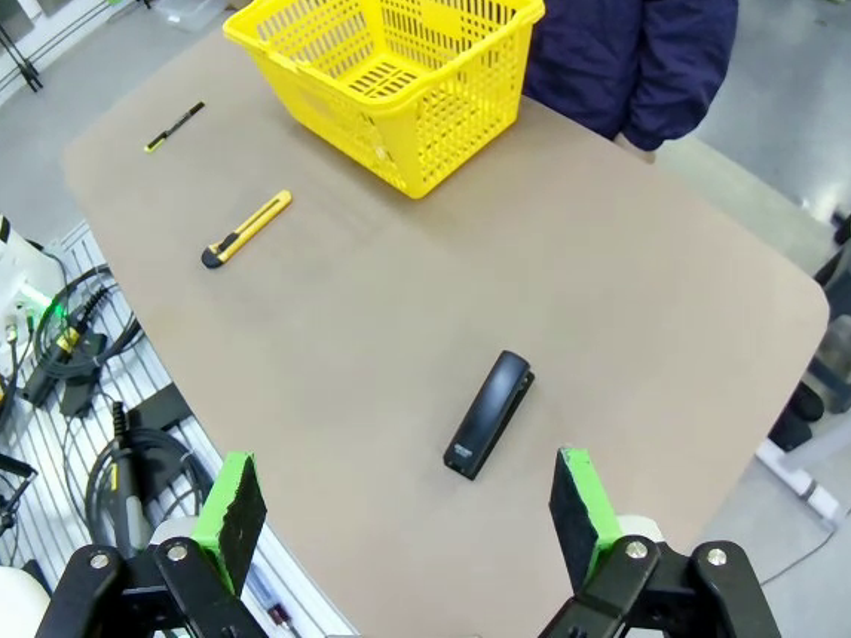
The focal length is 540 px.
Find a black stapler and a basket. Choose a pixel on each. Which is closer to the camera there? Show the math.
Black stapler: at (507, 385), depth ≈ 46.2 cm
Basket: at (394, 52), depth ≈ 79.1 cm
Comparison: 46.2 < 79.1
Answer: black stapler
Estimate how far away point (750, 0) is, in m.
2.194
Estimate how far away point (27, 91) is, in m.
3.174
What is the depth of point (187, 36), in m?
2.856
